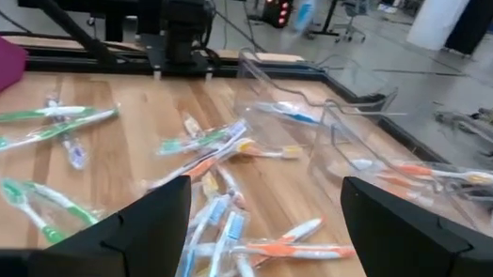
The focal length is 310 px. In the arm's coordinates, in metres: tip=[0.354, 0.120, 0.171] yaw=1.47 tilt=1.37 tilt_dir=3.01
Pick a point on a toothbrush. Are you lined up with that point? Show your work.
Toothbrush: pixel (13, 192)
Where the gripper would land, going straight down: below the picture
Offset right in the picture ~ -0.191 m
Offset up in the picture ~ 0.123 m
Picture right, in the arm's axes = (cos(yaw), sin(yaw)) = (cos(1.47), sin(1.47)) = (0.101, 0.995)
Picture up, in the arm's axes = (-sin(yaw), cos(yaw)) = (-0.995, 0.101)
Move = offset right * picture right + offset up * picture up = -0.191 * (0.101, 0.995) + 0.123 * (-0.995, 0.101) = (-0.142, -0.178) m
Target = tip + move = (0.354, 0.120) + (-0.142, -0.178) = (0.212, -0.058) m
Distance to move = sqrt((-0.142)**2 + (-0.178)**2) = 0.228 m
Lined up (within 0.02 m)? 0.228 >= 0.02, so no
